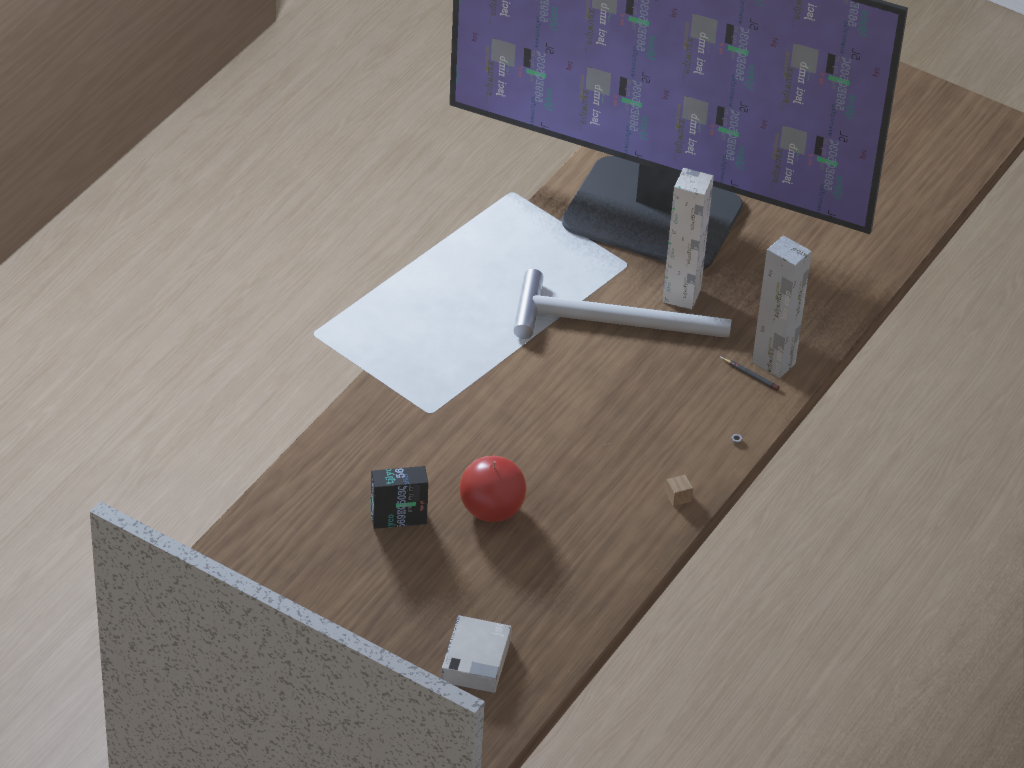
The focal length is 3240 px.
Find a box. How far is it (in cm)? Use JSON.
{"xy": [476, 654], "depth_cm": 388.7}
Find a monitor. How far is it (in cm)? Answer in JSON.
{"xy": [692, 102], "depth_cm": 432.7}
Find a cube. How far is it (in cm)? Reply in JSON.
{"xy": [679, 490], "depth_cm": 409.4}
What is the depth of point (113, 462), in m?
5.161
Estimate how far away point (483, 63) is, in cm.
443.1
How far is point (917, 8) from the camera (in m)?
6.071
